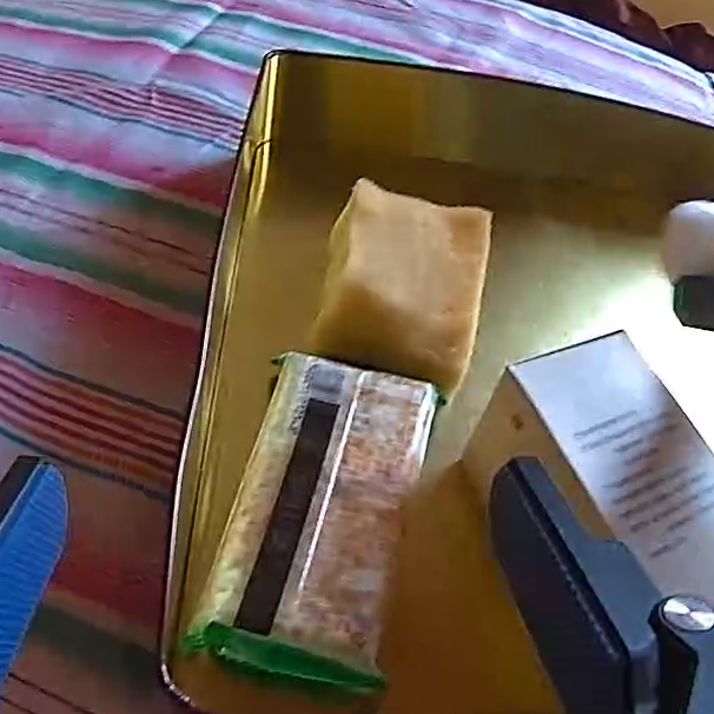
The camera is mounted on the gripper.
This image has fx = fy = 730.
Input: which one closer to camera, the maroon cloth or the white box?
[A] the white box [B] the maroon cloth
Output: A
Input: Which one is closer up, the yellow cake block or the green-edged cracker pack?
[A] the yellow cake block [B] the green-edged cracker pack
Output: B
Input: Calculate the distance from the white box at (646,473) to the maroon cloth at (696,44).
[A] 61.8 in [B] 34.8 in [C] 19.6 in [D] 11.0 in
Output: C
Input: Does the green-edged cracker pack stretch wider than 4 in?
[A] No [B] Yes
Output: A
